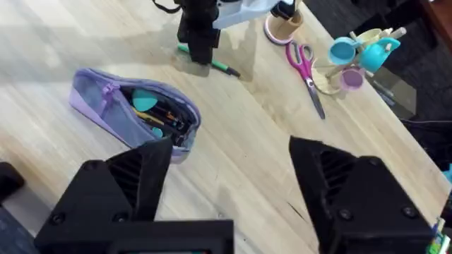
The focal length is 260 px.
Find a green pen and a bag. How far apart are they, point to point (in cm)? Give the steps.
Green pen: pixel (217, 64), depth ≈ 54.5 cm
Bag: pixel (102, 92), depth ≈ 38.4 cm
Offset in the image plane ≈ 18.0 cm
Depth offset = 54.5 - 38.4 = 16.1 cm
Distance = sqrt(offset in the image plane^2 + depth offset^2) = sqrt(18.0^2 + 16.1^2) = 24.1 cm
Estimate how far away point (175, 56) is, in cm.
53.0
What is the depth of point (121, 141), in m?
0.455
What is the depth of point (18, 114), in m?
0.413
